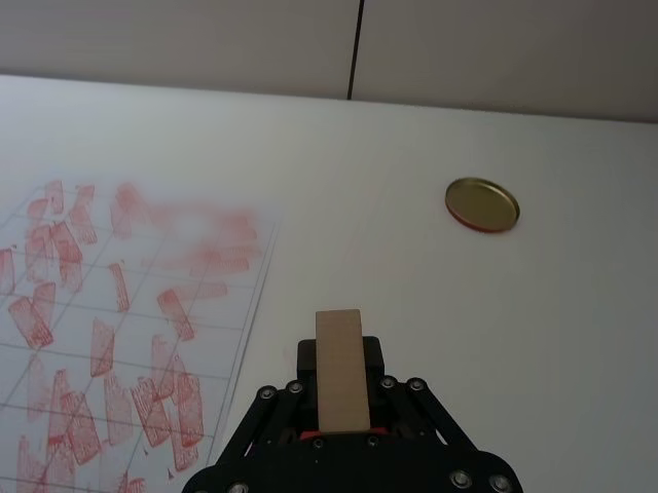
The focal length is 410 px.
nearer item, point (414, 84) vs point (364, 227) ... point (364, 227)
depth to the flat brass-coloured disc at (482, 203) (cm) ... 35
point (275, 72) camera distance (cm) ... 43
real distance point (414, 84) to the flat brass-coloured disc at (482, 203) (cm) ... 17
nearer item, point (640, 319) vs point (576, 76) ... point (640, 319)
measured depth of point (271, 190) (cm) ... 35
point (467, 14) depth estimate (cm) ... 39
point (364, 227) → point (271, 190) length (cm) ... 9
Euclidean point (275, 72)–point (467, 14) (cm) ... 20
